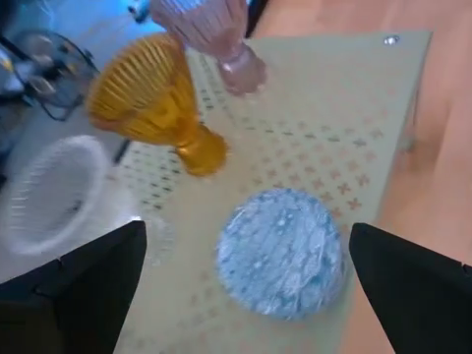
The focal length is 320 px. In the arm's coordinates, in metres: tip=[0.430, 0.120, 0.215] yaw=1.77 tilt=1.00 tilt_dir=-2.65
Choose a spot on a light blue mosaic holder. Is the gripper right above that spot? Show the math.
Light blue mosaic holder: pixel (281, 253)
Where the gripper would land: (283, 274)
Error right in the picture ≈ 0.000 m
Error up in the picture ≈ 0.010 m
Picture right, in the arm's axes = (cos(yaw), sin(yaw)) = (cos(1.77), sin(1.77)) = (-0.198, 0.980)
Picture up, in the arm's axes = (-sin(yaw), cos(yaw)) = (-0.980, -0.198)
Move = error right × picture right + error up × picture up = 0.000 × (-0.198, 0.980) + 0.010 × (-0.980, -0.198) = (-0.010, -0.002) m
New position = tip + move = (0.430, 0.120) + (-0.010, -0.002) = (0.420, 0.118) m
Distance to move = √((-0.010)² + (-0.002)²) = 0.010 m
Lined up (within 0.02 m)? 0.010 < 0.02, so yes
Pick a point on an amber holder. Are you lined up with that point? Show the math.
Amber holder: pixel (157, 98)
Where the gripper would land: (283, 274)
Error right in the picture ≈ -0.049 m
Error up in the picture ≈ 0.092 m
Picture right, in the arm's axes = (cos(yaw), sin(yaw)) = (cos(1.77), sin(1.77)) = (-0.198, 0.980)
Picture up, in the arm's axes = (-sin(yaw), cos(yaw)) = (-0.980, -0.198)
Move = error right × picture right + error up × picture up = -0.049 × (-0.198, 0.980) + 0.092 × (-0.980, -0.198) = (-0.080, -0.066) m
New position = tip + move = (0.430, 0.120) + (-0.080, -0.066) = (0.350, 0.054) m
Distance to move = √((-0.080)² + (-0.066)²) = 0.104 m
Lined up (within 0.02 m)? 0.104 ≥ 0.02, so no
